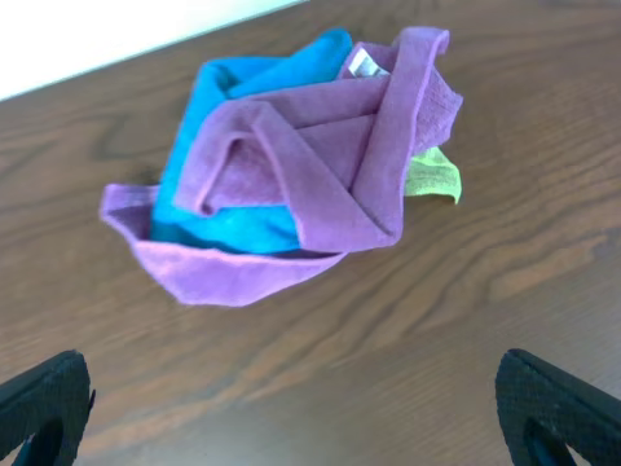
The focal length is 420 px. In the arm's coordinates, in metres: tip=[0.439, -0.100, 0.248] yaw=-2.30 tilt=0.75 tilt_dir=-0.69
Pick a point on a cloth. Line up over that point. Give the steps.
Cloth: pixel (254, 228)
Where the gripper would land: (295, 374)
Offset right in the image: about -0.031 m
Offset up in the image: about 0.105 m
Image right, in the arm's axes = (cos(yaw), sin(yaw)) = (cos(-2.30), sin(-2.30)) = (-0.666, -0.746)
Image up, in the arm's axes = (-sin(yaw), cos(yaw)) = (0.746, -0.666)
Move = offset right * image right + offset up * image up = -0.031 * (-0.666, -0.746) + 0.105 * (0.746, -0.666) = (0.099, -0.047) m
Target = tip + move = (0.439, -0.100) + (0.099, -0.047) = (0.538, -0.147) m
Distance to move = sqrt(0.099^2 + (-0.047)^2) = 0.110 m
Lined up before the move (within 0.02 m)? 0.110 >= 0.02, so no
